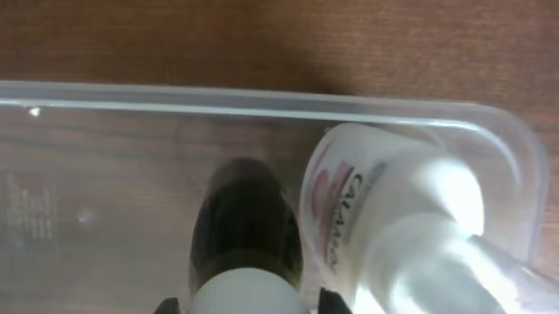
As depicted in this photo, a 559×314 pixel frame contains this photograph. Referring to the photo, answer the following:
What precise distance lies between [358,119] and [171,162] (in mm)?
95

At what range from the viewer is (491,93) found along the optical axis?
0.693 ft

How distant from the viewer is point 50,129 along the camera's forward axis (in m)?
0.203

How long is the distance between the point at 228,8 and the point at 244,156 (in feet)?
0.234

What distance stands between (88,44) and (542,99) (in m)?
0.220

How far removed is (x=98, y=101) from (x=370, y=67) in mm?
134

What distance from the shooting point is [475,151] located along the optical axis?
0.707 feet

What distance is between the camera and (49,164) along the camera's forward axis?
0.206 meters

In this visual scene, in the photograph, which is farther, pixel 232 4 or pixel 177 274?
pixel 177 274

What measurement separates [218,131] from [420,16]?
0.109m

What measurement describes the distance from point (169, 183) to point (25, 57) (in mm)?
96

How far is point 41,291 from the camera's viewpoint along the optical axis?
217 mm

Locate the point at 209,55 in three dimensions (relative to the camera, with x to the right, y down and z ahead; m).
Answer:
(-0.034, -0.049, 0.201)

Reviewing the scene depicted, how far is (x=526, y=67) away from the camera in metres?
0.210

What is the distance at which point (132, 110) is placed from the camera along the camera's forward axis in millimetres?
203

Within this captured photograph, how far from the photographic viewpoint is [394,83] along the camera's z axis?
0.682 ft

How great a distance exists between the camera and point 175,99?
20.4cm

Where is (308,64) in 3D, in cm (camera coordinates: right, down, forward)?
(1.3, -4.4, 20.4)

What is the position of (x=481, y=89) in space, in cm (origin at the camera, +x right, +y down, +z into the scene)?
(9.4, -3.2, 21.1)
